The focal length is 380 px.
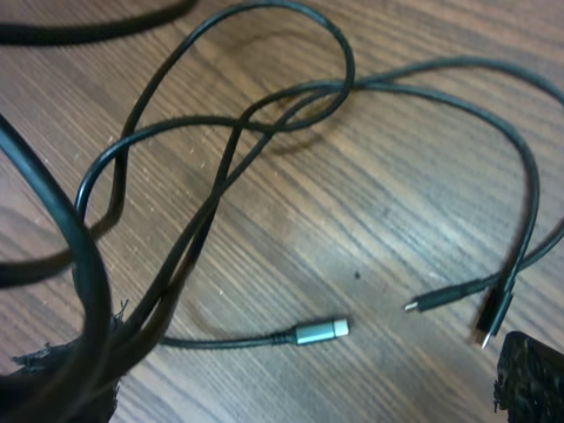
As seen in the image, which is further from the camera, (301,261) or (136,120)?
(136,120)

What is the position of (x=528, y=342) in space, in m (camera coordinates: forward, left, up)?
(0.081, -0.055, -0.030)

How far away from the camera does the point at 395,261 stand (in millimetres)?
203

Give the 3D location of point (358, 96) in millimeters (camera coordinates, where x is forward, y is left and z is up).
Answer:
(226, -47, 69)

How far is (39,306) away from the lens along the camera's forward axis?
260 millimetres

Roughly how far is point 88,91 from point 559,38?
0.305 meters

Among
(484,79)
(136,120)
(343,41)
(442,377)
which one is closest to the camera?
(442,377)

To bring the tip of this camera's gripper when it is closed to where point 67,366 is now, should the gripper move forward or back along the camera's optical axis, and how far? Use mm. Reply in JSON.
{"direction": "back", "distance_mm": 17}

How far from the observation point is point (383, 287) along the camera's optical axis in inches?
7.98

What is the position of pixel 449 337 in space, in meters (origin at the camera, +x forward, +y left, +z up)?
(0.189, -0.086, -0.065)

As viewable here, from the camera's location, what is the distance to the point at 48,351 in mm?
248

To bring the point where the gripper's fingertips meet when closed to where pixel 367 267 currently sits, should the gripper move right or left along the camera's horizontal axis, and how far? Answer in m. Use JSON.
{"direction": "right", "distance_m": 0.039}

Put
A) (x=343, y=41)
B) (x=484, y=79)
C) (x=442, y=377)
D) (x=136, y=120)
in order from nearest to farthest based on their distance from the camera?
(x=442, y=377)
(x=484, y=79)
(x=343, y=41)
(x=136, y=120)

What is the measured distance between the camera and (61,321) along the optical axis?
25.3cm

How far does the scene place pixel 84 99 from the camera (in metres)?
0.282

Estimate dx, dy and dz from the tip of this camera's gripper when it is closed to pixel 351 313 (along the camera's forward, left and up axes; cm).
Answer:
(11.0, -3.0, -2.1)

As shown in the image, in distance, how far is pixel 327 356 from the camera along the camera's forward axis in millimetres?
204

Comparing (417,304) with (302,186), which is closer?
(417,304)

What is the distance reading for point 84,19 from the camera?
0.297m

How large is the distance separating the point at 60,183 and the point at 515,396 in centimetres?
28.7

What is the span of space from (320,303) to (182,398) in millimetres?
96

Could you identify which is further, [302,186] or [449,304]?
[302,186]

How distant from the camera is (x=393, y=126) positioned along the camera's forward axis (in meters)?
0.217

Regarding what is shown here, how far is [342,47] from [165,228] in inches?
6.21

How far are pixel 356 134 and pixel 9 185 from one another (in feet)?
0.806

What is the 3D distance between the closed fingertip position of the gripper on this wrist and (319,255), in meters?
0.122

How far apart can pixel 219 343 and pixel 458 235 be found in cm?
14.6
